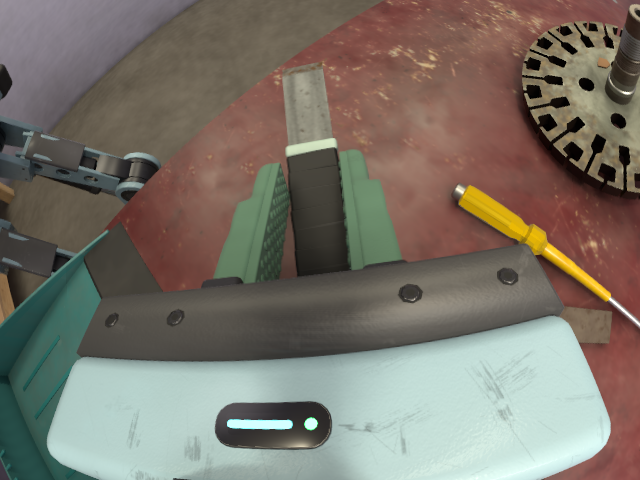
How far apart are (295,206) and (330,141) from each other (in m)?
0.037

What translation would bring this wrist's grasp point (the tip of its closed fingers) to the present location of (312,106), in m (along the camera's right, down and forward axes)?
(-0.001, -0.041, 0.014)

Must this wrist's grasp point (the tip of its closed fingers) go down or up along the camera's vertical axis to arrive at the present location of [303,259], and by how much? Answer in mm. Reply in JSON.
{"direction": "down", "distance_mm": 39}

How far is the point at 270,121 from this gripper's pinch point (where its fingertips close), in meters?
0.100

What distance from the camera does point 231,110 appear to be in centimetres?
23.6

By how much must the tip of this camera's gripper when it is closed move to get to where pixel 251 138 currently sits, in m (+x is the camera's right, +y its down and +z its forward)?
(-0.046, -0.043, 0.074)

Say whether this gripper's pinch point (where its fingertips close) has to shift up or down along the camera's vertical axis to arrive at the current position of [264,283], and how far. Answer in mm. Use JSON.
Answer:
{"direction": "down", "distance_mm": 40}

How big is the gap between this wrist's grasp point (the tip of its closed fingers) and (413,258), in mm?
76

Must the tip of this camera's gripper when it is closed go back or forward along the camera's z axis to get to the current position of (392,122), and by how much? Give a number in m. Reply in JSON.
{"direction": "forward", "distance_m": 0.061}

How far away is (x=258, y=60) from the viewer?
1.307 m

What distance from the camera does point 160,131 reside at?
126.3 centimetres

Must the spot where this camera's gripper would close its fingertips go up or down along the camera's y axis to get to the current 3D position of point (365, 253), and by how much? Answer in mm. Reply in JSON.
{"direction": "down", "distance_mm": 34}

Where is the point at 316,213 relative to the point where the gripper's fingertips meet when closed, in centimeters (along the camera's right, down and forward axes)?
(0.1, 1.8, -0.3)

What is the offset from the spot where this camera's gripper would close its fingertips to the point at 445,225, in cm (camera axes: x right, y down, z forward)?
(7.8, 2.2, 3.4)

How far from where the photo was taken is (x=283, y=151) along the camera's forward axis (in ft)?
0.706

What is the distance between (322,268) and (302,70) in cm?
11.6

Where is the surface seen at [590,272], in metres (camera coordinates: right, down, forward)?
(0.175, 0.021, 0.158)

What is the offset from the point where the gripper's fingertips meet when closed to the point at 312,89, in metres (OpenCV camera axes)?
(-0.001, -0.053, 0.017)

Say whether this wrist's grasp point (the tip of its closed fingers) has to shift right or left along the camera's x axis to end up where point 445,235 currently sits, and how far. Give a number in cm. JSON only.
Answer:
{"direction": "right", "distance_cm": 7.7}

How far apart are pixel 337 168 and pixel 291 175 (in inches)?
0.88
